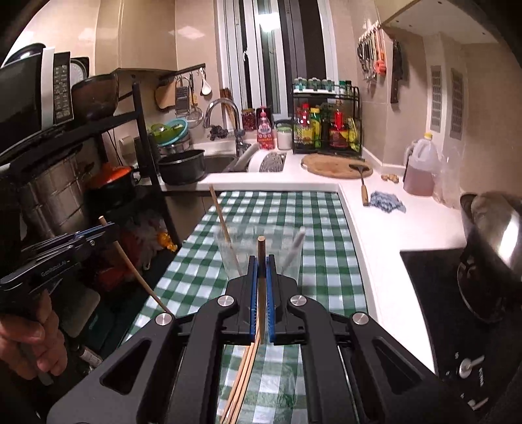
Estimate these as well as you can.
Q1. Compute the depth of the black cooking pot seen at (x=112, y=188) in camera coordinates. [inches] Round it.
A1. About 25 inches.

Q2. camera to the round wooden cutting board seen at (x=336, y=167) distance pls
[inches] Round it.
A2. About 33 inches.

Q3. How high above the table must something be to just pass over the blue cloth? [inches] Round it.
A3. About 3 inches.

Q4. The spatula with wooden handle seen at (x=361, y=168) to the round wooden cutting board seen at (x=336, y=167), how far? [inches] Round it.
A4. About 5 inches.

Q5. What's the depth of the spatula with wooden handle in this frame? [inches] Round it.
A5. About 30 inches.

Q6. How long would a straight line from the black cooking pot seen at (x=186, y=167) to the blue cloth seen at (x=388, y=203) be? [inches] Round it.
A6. About 30 inches.

